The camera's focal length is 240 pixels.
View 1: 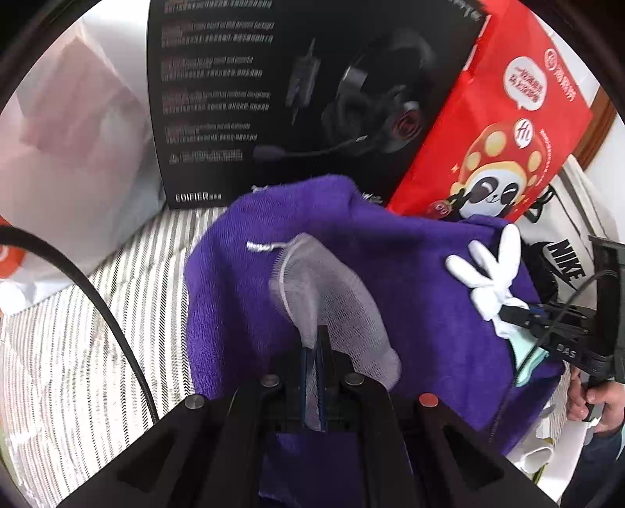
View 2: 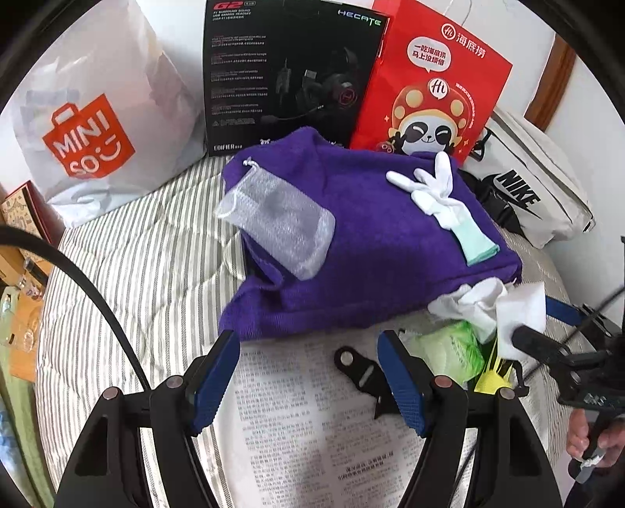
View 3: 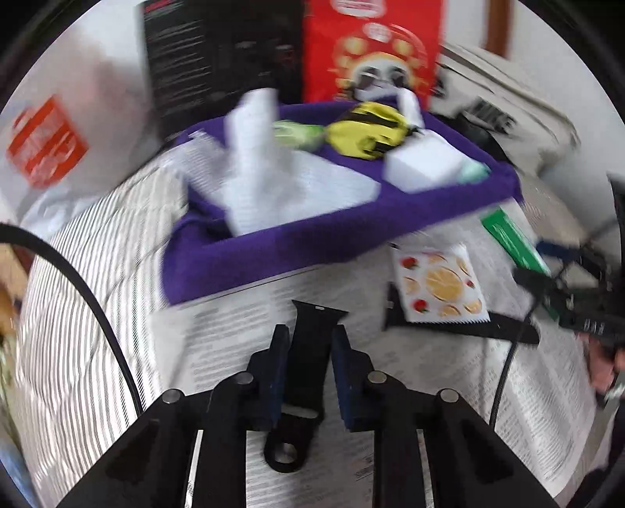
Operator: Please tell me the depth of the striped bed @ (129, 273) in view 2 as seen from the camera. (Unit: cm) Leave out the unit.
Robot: 19.1
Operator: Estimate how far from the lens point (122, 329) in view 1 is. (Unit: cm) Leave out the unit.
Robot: 12.4
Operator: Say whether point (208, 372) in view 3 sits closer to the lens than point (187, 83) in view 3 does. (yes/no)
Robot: Yes.
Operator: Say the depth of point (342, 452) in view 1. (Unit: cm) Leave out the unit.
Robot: 11.1
